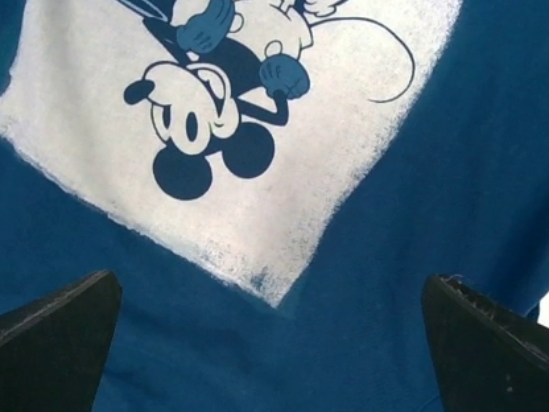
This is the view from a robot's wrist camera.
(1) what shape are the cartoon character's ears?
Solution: they're round, like circles.
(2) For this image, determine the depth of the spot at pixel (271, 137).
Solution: approximately 244 mm
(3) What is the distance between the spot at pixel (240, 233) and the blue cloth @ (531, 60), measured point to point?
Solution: approximately 159 mm
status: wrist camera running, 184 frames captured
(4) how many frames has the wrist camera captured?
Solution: 184 frames
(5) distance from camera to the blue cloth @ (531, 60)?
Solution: approximately 240 mm
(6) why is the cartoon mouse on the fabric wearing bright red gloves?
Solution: the gloves aren't red, they're blue.
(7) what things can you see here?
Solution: printed fabric and two dark gripper fingers
